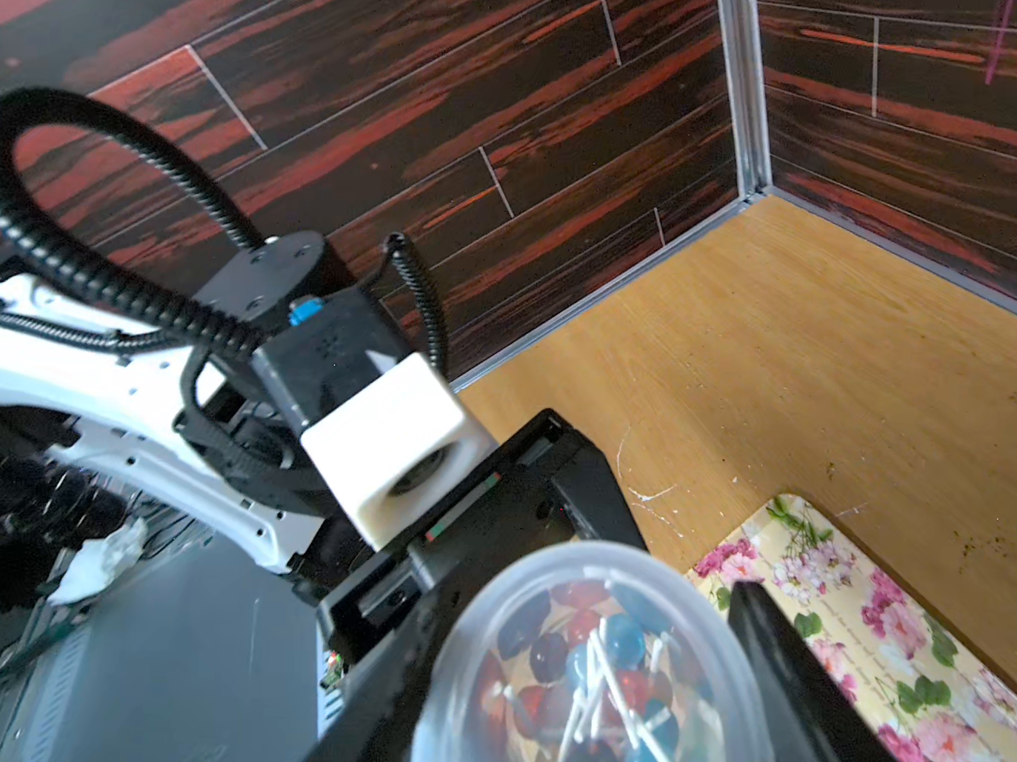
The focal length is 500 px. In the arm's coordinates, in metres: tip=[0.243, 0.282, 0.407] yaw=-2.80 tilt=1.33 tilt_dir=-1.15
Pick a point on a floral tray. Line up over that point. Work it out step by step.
Floral tray: pixel (952, 722)
Going straight down, the gripper lands at: (582, 614)
Offset right in the image ≈ 0.150 m
Offset up in the image ≈ 0.058 m, ignoring height (the point only appears below the landing spot because of the viewpoint)
Image right, in the arm's axes = (cos(yaw), sin(yaw)) = (cos(-2.80), sin(-2.80)) = (-0.942, -0.335)
Image up, in the arm's axes = (-sin(yaw), cos(yaw)) = (0.335, -0.942)
Move = offset right × image right + offset up × image up = 0.150 × (-0.942, -0.335) + 0.058 × (0.335, -0.942) = (-0.122, -0.105) m
New position = tip + move = (0.243, 0.282) + (-0.122, -0.105) = (0.121, 0.177) m
Length of the move = √((-0.122)² + (-0.105)²) = 0.161 m
Lined up already (within 0.02 m)? 0.161 ≥ 0.02, so no
